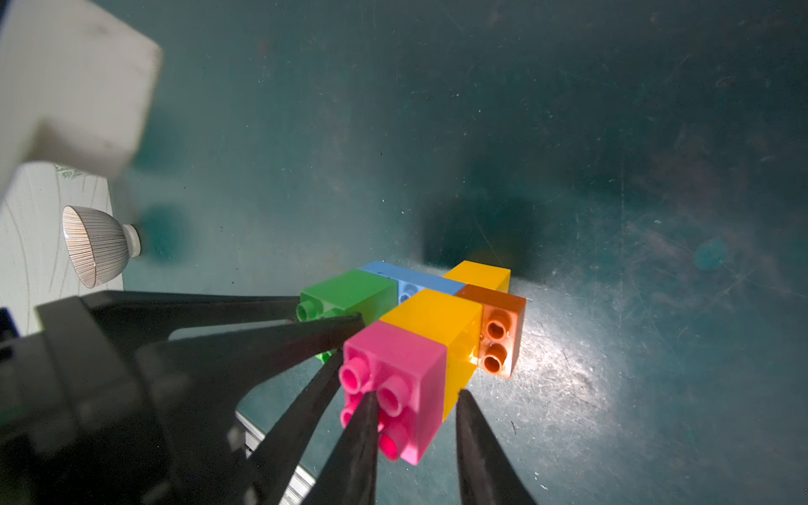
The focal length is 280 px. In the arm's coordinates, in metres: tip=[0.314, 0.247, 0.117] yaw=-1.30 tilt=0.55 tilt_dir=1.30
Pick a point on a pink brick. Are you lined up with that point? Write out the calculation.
Pink brick: pixel (394, 365)
Spot straight below the gripper: (409, 410)
Offset right in the picture ≈ -0.002 m
Offset up in the picture ≈ 0.019 m
Picture right, in the arm's axes = (cos(yaw), sin(yaw)) = (cos(-1.30), sin(-1.30)) = (0.267, -0.964)
Picture up, in the arm's axes = (-sin(yaw), cos(yaw)) = (0.964, 0.267)
Move = offset right × picture right + offset up × picture up = -0.002 × (0.267, -0.964) + 0.019 × (0.964, 0.267) = (0.018, 0.007) m
Goal = tip + move = (0.314, 0.247) + (0.018, 0.007) = (0.332, 0.254) m
Distance to move = √(0.018² + 0.007²) = 0.019 m
Lined up (within 0.02 m)? 0.019 < 0.02, so yes
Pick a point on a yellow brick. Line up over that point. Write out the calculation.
Yellow brick: pixel (475, 274)
Spot straight below the gripper: (409, 410)
Offset right in the picture ≈ -0.001 m
Offset up in the picture ≈ 0.024 m
Picture right, in the arm's axes = (cos(yaw), sin(yaw)) = (cos(-1.30), sin(-1.30)) = (0.267, -0.964)
Picture up, in the arm's axes = (-sin(yaw), cos(yaw)) = (0.964, 0.267)
Move = offset right × picture right + offset up × picture up = -0.001 × (0.267, -0.964) + 0.024 × (0.964, 0.267) = (0.023, 0.007) m
Goal = tip + move = (0.314, 0.247) + (0.023, 0.007) = (0.337, 0.254) m
Distance to move = √(0.023² + 0.007²) = 0.024 m
Already lined up (within 0.02 m)? 0.024 ≥ 0.02, so no
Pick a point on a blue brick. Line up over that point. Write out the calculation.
Blue brick: pixel (413, 281)
Spot straight below the gripper: (409, 410)
Offset right in the picture ≈ -0.027 m
Offset up in the picture ≈ 0.024 m
Picture right, in the arm's axes = (cos(yaw), sin(yaw)) = (cos(-1.30), sin(-1.30)) = (0.267, -0.964)
Picture up, in the arm's axes = (-sin(yaw), cos(yaw)) = (0.964, 0.267)
Move = offset right × picture right + offset up × picture up = -0.027 × (0.267, -0.964) + 0.024 × (0.964, 0.267) = (0.016, 0.032) m
Goal = tip + move = (0.314, 0.247) + (0.016, 0.032) = (0.330, 0.279) m
Distance to move = √(0.016² + 0.032²) = 0.036 m
Already lined up (within 0.02 m)? 0.036 ≥ 0.02, so no
